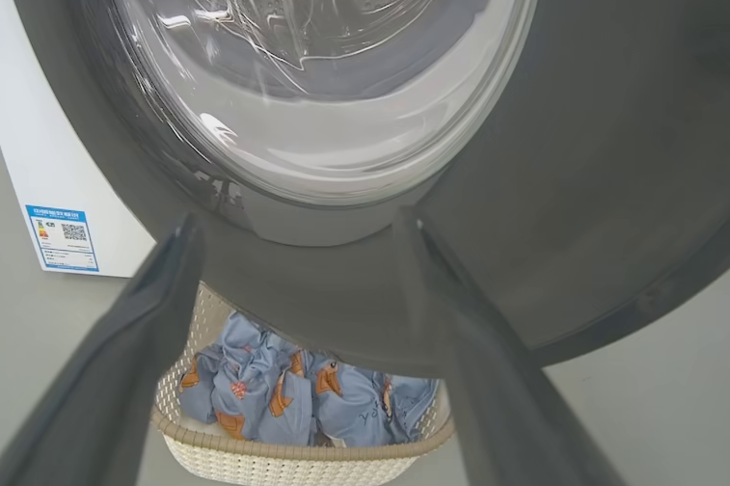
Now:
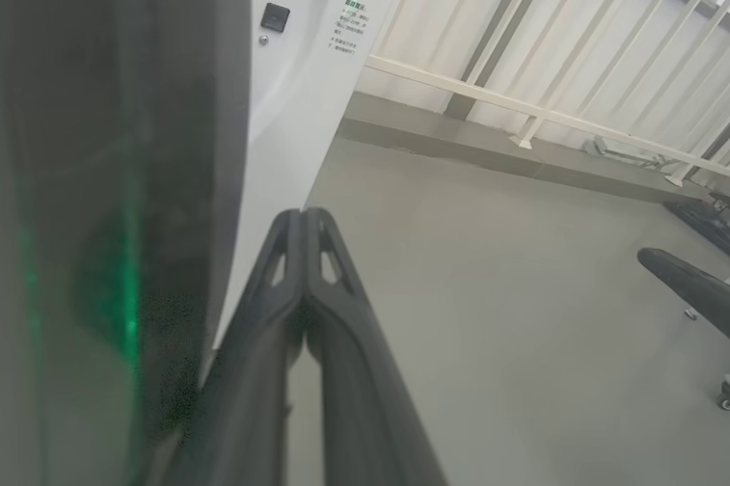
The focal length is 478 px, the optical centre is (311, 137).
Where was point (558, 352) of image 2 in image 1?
out of view
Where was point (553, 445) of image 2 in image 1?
out of view
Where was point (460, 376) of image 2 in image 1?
[712, 343]
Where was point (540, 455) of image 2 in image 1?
out of view
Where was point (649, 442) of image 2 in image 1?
out of view
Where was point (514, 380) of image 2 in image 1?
out of view
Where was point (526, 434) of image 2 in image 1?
out of view
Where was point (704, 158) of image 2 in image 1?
out of view
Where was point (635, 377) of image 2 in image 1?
out of view
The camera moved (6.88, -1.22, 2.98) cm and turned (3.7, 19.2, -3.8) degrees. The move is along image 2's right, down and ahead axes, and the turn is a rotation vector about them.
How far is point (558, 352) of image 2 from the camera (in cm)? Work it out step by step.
Same point in image 1: out of view, so can't triangulate
Depth ≈ 90.0 cm
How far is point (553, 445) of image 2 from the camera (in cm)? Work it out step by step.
Same point in image 1: out of view, so can't triangulate
Depth ≈ 70.5 cm
